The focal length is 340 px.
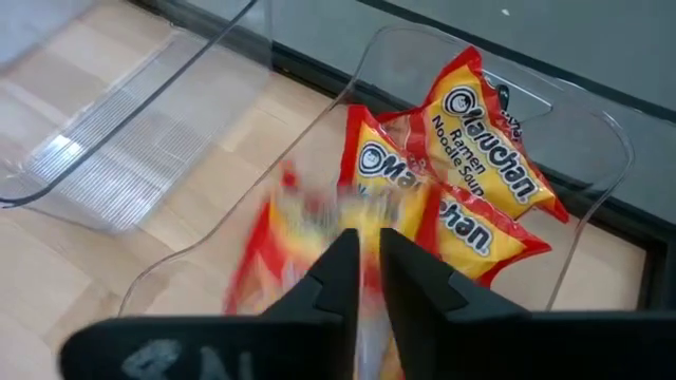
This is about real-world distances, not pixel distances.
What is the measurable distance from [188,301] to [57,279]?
10.2cm

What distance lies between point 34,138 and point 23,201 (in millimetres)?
66

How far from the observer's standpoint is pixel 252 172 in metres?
0.302

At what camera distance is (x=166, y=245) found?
0.888 feet

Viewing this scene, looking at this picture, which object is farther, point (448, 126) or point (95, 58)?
point (95, 58)

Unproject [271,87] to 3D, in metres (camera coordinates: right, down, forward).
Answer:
(-0.064, -0.104, 0.345)

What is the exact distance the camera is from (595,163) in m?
0.280

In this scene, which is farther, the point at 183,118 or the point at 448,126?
the point at 183,118

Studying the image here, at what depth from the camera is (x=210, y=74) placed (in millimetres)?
351

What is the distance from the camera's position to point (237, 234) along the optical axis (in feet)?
0.907

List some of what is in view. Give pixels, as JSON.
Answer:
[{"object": "red-trimmed packet", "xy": [306, 243]}, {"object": "bin", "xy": [590, 158]}]

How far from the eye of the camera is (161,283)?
0.845 feet

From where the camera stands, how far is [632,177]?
0.898 feet

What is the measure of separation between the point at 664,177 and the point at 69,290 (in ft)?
1.510

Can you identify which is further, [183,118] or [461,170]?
[183,118]

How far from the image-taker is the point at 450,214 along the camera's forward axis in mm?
204

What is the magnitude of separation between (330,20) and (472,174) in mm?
205

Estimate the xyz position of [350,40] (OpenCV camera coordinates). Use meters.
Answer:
(0.013, -0.143, 0.327)
